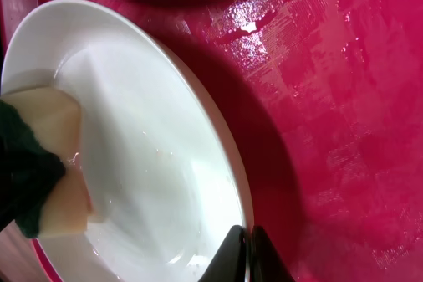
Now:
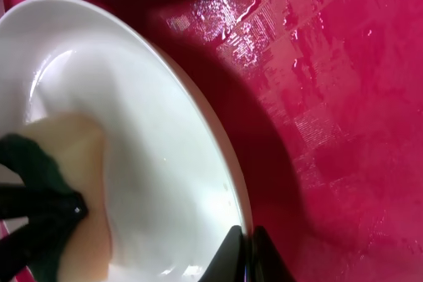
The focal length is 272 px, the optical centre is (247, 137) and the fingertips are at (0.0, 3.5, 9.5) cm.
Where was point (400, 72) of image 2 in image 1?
out of view
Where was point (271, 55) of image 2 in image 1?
[319, 38]
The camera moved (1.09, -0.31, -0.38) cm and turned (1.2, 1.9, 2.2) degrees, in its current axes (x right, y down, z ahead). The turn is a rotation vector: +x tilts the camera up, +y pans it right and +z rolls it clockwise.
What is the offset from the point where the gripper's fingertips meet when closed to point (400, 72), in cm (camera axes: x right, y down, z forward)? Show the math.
In image 1: out of view, so can't triangulate
Estimated depth ≈ 7.5 cm
Right of the camera = (x − centre x) × depth / focal length = (400 − 247) × 7.5 / 272 = 4.2 cm
Down from the camera = (y − centre y) × depth / focal length = (72 − 137) × 7.5 / 272 = -1.8 cm
From the fingertips = (right, down, depth) − fingertips = (4.2, -1.8, 7.5) − (0.0, 3.5, 9.5) = (4.2, -5.3, -2.0) cm
Between the fingers? no
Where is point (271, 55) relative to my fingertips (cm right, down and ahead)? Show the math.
In image 1: (319, 38)
Lens distortion: small
Without the rotation = (319, 38) rotated by (-1.2, -1.9, -2.2) degrees = (305, 43)
Shift in x = 305 − 271 = 34 px
Pixels from centre = 305 − 247 = 58 px
Depth = (focal length × move right − pixels from centre × move ahead) / shift = (272 × 1.09 − 58 × (-0.38)) / 34 = (296.48 − (-22.04)) / 34 = 318.52 / 34 = 9.4 cm
Right of the camera = (x − centre x) × depth / focal length = (271 − 247) × 9.4 / 272 = 0.8 cm
Down from the camera = (y − centre y) × depth / focal length = (55 − 137) × 9.4 / 272 = -2.8 cm
From the fingertips = (right, down, depth) − fingertips = (0.8, -2.8, 9.4) − (0.0, 3.5, 9.5) = (0.8, -6.3, -0.1) cm
Between the fingers? no
